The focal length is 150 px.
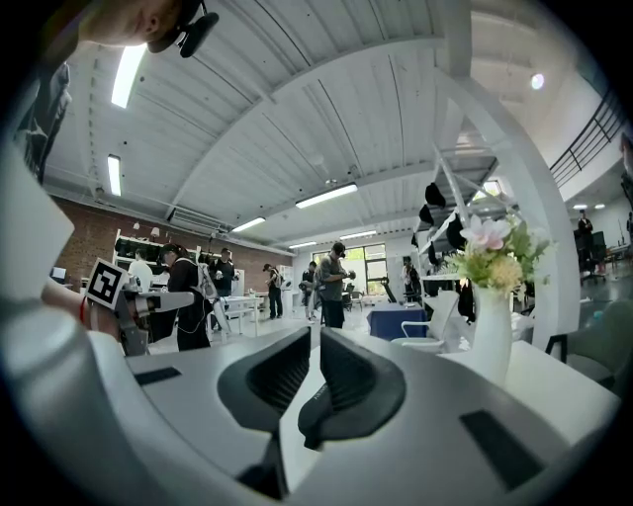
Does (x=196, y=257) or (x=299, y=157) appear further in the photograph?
(x=196, y=257)

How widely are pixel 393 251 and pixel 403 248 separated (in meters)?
0.39

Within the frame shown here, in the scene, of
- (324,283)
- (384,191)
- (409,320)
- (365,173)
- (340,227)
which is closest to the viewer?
(409,320)

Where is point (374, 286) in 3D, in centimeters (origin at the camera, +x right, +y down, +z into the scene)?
(208.0, 124.4, 529.2)

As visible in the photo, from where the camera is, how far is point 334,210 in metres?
4.00

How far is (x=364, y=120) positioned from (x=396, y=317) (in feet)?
8.36

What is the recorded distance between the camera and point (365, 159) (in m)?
2.24

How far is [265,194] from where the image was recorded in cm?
309.3

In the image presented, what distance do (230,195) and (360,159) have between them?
110.51 inches

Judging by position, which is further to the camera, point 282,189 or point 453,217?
point 282,189

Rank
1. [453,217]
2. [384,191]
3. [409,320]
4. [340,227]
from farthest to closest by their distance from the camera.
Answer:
[340,227]
[384,191]
[409,320]
[453,217]

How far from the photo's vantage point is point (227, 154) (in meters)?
1.90

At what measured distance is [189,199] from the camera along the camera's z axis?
281.0 centimetres

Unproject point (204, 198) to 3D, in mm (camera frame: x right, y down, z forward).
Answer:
(-2695, -1292, 2887)

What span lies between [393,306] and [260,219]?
3330 mm

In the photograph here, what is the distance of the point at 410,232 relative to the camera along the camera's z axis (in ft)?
16.20

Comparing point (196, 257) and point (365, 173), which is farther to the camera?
point (196, 257)

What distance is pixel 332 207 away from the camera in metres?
3.83

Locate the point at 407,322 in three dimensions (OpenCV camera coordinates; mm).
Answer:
(929, 728, 1330)

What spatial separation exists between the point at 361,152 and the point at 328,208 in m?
1.89

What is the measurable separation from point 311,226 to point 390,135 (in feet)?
12.11

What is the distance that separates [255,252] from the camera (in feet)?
17.60

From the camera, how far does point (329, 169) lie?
247.4 centimetres
